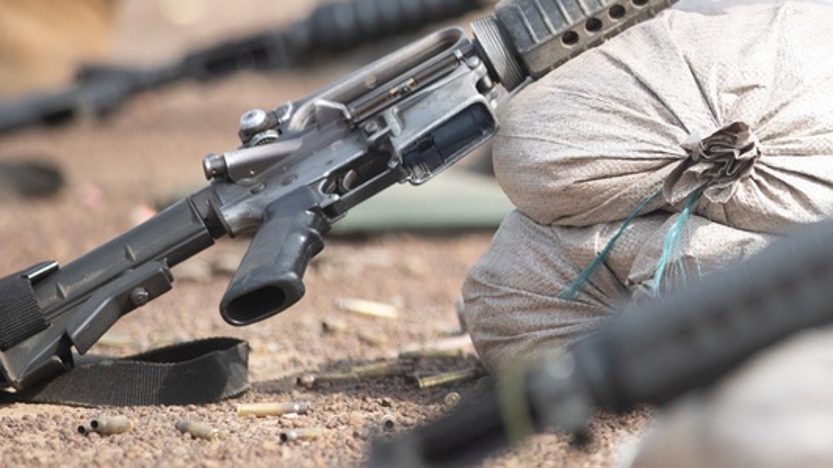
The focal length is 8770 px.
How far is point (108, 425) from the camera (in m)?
5.936
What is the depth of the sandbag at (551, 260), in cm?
594.2
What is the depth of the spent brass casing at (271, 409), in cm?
597.7
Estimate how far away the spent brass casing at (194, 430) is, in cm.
592.9
